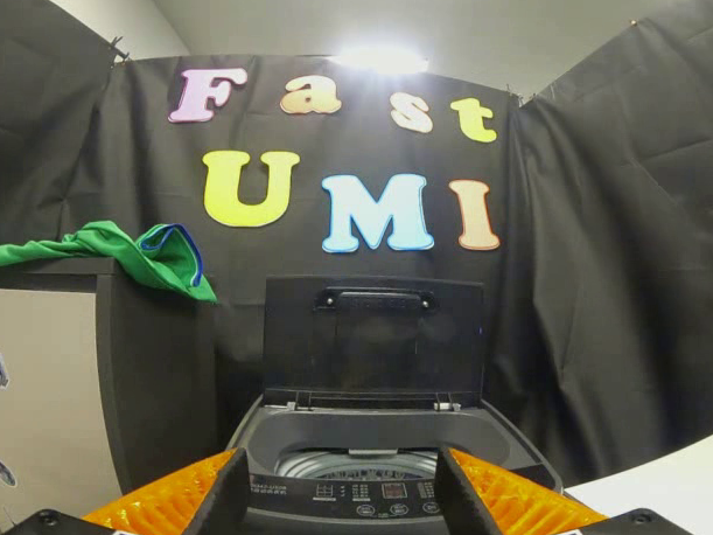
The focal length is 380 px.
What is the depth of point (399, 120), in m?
1.242
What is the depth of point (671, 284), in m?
0.727
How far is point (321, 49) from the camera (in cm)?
213.2
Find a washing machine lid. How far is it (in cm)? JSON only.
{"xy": [374, 339], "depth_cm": 56.9}
